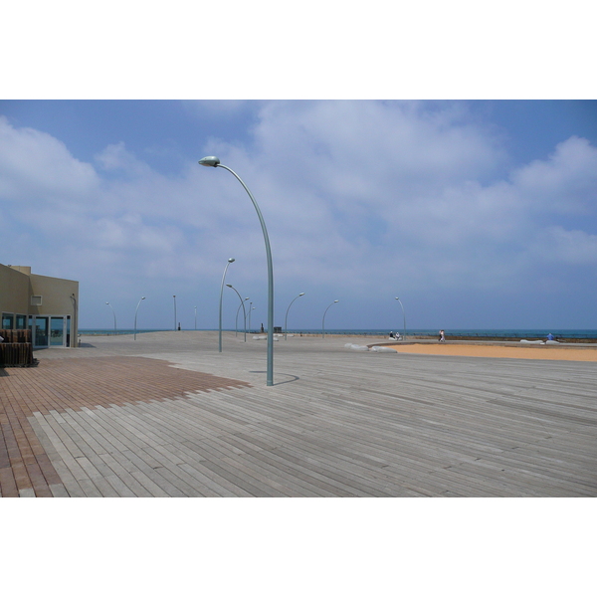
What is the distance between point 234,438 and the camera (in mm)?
5797

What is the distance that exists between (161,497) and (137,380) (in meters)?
7.02

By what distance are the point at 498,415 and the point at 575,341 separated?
48.3m

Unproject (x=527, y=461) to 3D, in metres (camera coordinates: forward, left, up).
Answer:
(4.98, -2.75, -1.95)

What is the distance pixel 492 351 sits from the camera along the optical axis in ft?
99.8

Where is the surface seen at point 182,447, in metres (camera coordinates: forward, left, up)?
(5.43, 1.52, -1.95)

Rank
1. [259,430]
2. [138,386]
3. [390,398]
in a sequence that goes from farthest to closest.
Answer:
[138,386] → [390,398] → [259,430]

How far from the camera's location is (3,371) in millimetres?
12703

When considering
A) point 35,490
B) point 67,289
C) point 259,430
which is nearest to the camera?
point 35,490

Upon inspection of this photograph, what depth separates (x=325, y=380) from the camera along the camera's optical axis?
1003 cm

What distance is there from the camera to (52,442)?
554cm

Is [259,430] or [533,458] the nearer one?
[533,458]

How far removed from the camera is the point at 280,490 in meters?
4.25

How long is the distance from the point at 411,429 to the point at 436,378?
4.28m

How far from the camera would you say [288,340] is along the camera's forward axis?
48.7m

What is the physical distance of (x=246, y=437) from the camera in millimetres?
5844

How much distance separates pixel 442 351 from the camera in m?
30.5

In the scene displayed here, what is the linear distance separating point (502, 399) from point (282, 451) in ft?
15.7

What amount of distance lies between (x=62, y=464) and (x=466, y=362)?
13.0m

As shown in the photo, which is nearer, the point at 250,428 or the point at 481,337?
the point at 250,428

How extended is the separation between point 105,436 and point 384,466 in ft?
12.6

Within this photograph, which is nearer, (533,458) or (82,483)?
(82,483)

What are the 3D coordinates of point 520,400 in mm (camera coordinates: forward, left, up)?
(7742, -4144, -1901)
